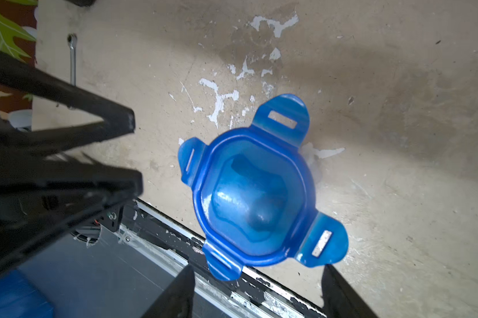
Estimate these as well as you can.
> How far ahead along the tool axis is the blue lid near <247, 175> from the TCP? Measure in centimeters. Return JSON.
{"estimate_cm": 4.5}
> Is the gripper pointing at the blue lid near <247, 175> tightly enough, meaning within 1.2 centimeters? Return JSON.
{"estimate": false}
